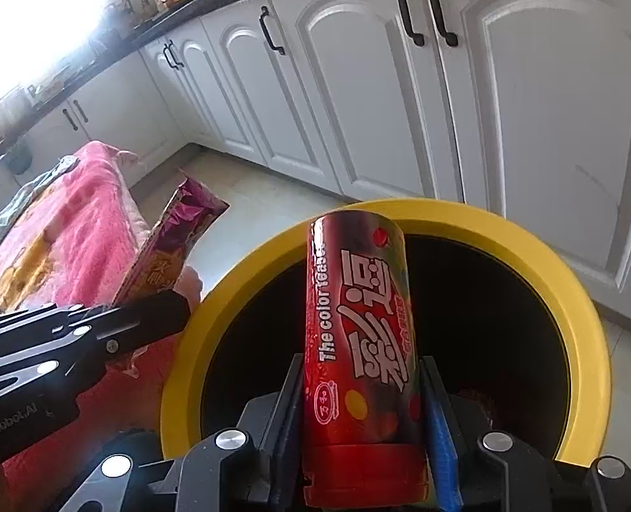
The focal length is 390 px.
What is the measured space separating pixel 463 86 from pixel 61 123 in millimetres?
1737

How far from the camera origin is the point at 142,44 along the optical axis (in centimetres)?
146.6

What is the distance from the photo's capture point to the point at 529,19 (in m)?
0.35

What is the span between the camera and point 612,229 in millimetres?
446

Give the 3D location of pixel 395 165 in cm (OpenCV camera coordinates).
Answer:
(16.6, -19.3, 79.2)

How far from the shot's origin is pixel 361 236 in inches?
4.64

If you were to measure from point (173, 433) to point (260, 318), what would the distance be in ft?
0.38

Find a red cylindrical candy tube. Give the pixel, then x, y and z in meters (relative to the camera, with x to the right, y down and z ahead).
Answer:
[359, 350], at (0.011, 0.025, 0.099)

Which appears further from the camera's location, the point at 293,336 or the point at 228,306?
the point at 293,336

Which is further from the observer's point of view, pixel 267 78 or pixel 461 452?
pixel 267 78

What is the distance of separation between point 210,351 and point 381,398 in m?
0.20

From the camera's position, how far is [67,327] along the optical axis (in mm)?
138

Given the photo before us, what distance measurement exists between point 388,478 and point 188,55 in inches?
56.59

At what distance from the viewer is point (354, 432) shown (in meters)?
0.09

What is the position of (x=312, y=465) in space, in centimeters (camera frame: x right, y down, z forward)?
(-0.2, 5.4, 8.9)

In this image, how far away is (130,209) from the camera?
416 millimetres

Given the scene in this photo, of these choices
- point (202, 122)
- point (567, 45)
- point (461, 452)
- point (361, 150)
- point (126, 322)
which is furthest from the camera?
point (202, 122)

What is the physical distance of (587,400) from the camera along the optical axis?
142 mm
